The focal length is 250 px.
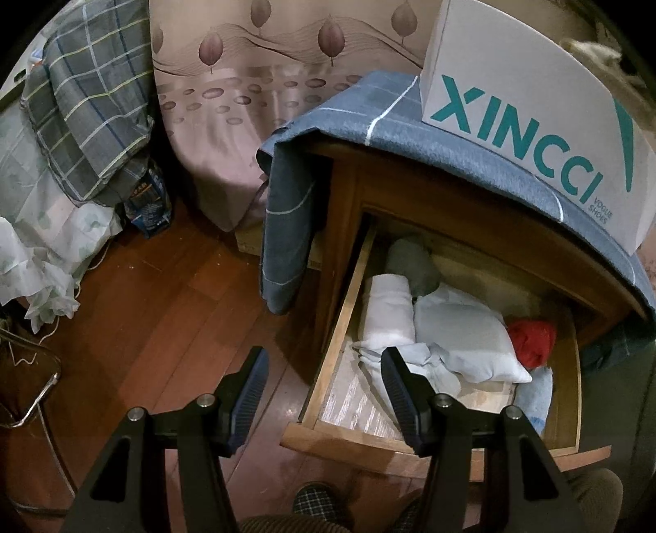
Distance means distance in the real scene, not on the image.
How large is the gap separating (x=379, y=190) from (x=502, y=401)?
1.034ft

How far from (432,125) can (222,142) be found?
507mm

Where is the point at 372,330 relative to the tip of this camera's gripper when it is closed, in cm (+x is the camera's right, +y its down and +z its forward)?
(5.2, 1.7, 13.6)

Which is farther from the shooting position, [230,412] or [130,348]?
[130,348]

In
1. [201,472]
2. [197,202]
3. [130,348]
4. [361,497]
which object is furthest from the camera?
[197,202]

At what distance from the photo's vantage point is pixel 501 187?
0.106 meters

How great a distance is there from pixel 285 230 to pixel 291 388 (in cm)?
39.2

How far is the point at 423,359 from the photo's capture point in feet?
0.789

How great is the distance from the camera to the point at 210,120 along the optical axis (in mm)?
452

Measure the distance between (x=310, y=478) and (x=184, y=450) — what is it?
49.3cm

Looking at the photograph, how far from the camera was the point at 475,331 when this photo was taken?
0.835ft

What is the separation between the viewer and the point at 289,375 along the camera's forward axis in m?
0.519

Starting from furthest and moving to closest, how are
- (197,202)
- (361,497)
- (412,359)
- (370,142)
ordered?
(197,202) → (361,497) → (412,359) → (370,142)

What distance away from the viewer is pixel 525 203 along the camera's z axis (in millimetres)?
105

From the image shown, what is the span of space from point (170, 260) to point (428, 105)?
0.757 m

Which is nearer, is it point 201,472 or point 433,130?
point 201,472

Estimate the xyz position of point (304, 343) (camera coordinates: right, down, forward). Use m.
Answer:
(-0.046, 0.138, 0.564)

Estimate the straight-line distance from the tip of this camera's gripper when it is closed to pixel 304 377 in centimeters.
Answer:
42.7

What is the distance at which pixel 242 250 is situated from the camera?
68.1 centimetres

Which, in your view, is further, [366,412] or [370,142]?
[366,412]

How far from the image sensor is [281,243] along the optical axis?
243mm

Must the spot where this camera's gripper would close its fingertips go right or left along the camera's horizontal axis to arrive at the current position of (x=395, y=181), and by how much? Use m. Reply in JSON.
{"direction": "right", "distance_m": 0.057}

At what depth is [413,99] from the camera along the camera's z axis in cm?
19.7

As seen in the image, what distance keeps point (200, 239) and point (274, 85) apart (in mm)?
507

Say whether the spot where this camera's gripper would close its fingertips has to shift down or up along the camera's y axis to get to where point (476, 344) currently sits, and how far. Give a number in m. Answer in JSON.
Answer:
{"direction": "down", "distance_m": 0.035}

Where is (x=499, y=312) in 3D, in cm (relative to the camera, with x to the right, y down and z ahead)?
(28.0, 4.7, 33.0)

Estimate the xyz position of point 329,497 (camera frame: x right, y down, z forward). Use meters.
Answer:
(0.010, 0.391, 0.334)
